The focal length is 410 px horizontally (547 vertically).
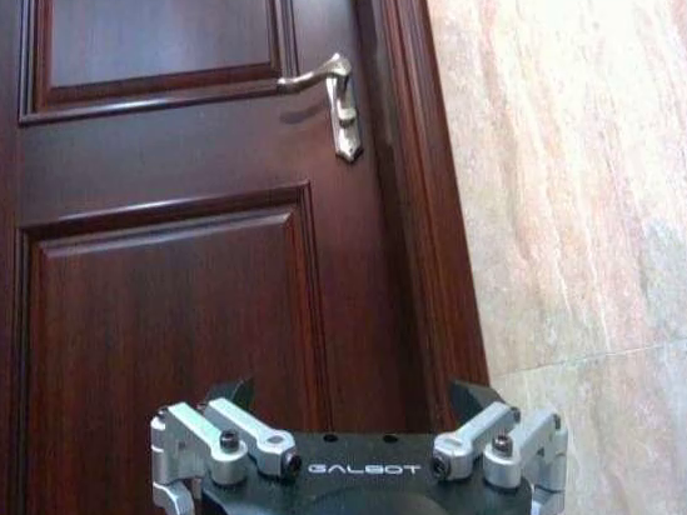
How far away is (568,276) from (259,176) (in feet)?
1.532

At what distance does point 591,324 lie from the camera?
55.1 centimetres

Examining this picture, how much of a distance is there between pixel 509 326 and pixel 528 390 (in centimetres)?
6.4

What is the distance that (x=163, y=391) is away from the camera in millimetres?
588

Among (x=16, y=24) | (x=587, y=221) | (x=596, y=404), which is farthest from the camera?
(x=16, y=24)

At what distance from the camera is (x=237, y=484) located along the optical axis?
136 mm

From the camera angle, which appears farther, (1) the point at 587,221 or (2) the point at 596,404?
(1) the point at 587,221

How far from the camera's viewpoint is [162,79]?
67.0 cm

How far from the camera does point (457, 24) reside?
619 millimetres

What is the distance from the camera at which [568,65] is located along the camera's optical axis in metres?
0.622

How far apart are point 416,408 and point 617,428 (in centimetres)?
25.3

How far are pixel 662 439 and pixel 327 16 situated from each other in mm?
686

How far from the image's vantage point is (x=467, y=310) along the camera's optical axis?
1.711 feet

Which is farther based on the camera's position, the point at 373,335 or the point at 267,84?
the point at 267,84

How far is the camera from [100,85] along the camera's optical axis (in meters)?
0.658

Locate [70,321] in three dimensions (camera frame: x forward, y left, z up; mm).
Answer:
(591, 404, -72)

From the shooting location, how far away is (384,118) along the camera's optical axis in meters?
0.623

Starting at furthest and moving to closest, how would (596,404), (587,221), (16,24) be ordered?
(16,24) > (587,221) > (596,404)

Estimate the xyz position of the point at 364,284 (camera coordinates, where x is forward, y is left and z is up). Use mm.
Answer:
(638, -34, -31)

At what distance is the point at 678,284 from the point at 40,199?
3.081 feet

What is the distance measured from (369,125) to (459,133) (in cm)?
16.1

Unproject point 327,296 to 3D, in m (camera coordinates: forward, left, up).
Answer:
(0.631, 0.024, -0.045)

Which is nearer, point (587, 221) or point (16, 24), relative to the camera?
point (587, 221)
